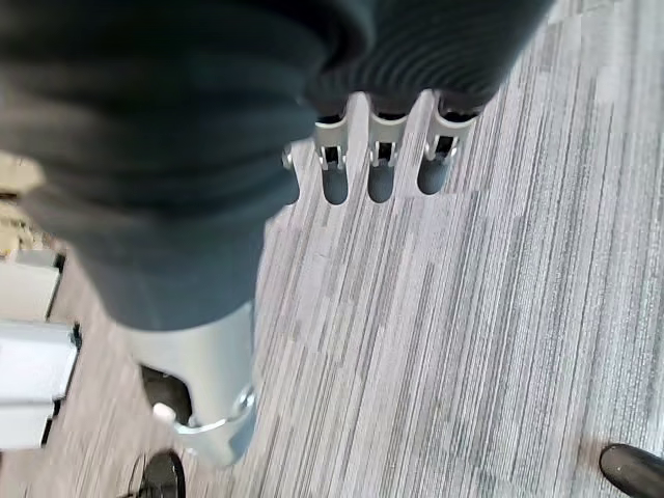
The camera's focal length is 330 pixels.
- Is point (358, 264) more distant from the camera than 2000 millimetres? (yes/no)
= No.
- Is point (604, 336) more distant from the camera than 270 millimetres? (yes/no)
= Yes.
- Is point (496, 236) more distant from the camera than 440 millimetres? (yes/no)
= Yes.
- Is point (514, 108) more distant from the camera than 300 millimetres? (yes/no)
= Yes.
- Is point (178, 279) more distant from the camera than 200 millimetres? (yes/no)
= No.
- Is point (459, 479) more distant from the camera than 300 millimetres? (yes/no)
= Yes.
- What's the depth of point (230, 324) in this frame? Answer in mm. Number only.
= 83
